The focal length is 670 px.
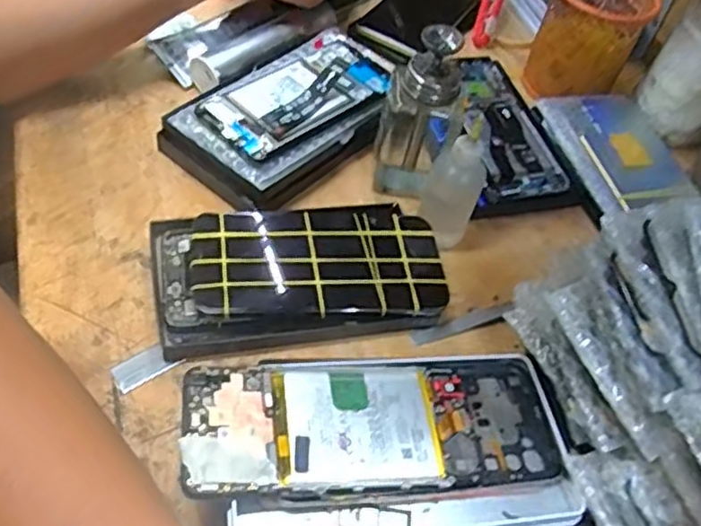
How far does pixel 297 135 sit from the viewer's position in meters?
0.478

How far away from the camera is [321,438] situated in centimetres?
34.4

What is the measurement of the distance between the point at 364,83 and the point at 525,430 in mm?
291

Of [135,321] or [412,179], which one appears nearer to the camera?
[135,321]

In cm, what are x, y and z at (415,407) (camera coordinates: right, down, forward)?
(3.5, 7.9, 36.8)

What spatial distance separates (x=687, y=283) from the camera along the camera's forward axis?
31.2 centimetres

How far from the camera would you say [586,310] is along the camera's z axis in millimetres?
351

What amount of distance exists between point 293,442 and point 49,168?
276mm

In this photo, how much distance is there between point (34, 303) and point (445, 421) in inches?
9.98

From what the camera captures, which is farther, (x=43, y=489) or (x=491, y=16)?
(x=491, y=16)

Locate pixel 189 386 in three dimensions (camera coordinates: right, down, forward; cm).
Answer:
(-8.3, 6.4, 34.6)

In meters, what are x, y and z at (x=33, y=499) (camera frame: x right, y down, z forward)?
(-0.093, 0.069, 0.196)

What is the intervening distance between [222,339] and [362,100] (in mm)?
224

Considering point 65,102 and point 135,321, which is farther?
point 65,102

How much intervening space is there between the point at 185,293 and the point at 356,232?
0.117 metres

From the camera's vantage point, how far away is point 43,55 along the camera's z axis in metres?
0.473

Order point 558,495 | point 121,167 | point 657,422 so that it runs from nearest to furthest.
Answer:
1. point 657,422
2. point 558,495
3. point 121,167

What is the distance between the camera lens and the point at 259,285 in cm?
40.7

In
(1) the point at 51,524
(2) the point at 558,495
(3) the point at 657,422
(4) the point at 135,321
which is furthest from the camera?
(4) the point at 135,321

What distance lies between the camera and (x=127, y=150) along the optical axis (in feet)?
1.613

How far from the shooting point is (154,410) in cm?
37.4

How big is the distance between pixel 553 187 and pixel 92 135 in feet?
1.144

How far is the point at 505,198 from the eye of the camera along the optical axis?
0.502 metres
